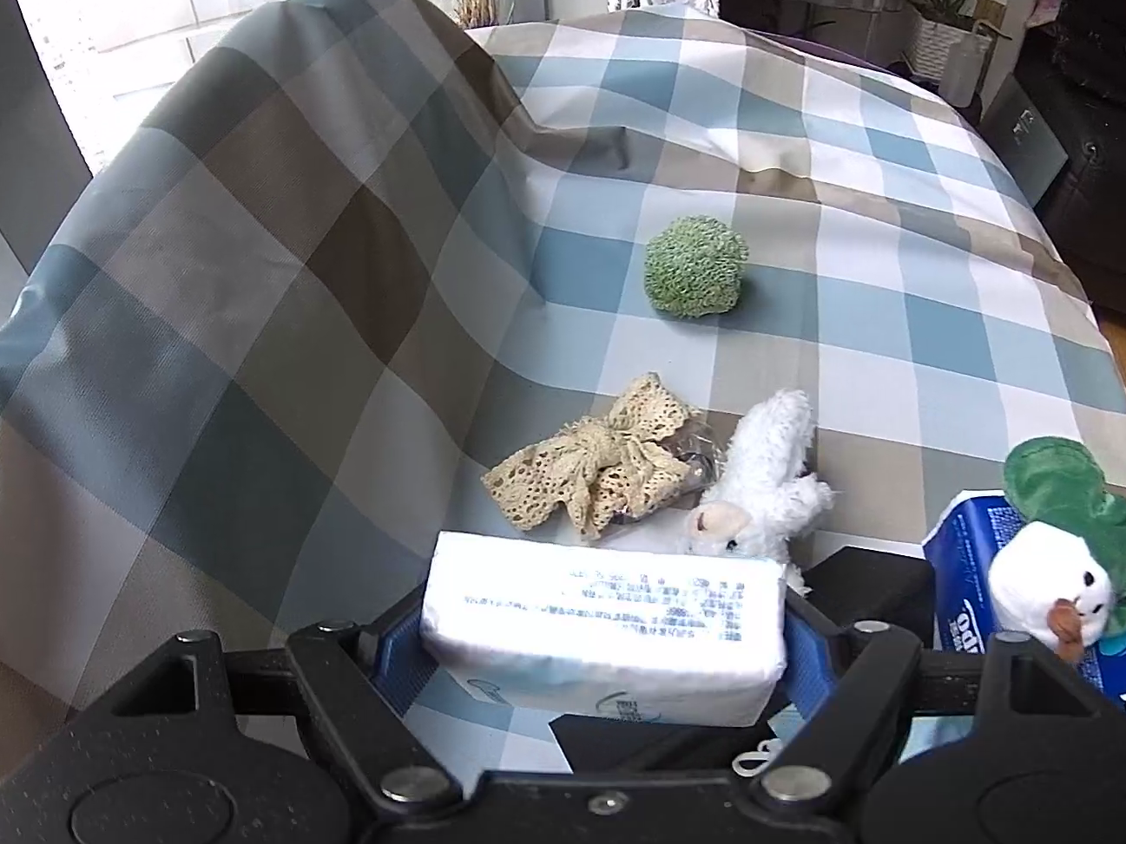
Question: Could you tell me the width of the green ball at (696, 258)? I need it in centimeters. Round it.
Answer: 5

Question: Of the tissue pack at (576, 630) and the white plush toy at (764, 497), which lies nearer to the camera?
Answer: tissue pack

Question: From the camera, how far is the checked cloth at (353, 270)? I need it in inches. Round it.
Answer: 10

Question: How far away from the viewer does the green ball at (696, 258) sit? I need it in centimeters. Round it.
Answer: 34

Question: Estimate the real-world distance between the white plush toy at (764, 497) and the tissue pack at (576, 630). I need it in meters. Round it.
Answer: 0.16

